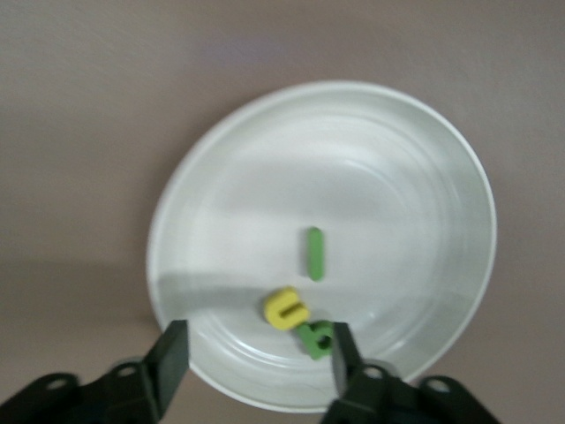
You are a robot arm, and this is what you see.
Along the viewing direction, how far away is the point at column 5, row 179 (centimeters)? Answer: 17.4 centimeters
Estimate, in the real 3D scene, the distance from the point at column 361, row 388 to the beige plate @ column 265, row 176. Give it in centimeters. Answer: 11.8 centimeters
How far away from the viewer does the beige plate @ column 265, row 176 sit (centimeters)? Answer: 18.9 centimeters
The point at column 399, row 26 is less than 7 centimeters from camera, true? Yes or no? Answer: no
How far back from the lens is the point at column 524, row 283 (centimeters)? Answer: 24.8 centimeters
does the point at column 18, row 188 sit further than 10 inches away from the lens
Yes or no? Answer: no
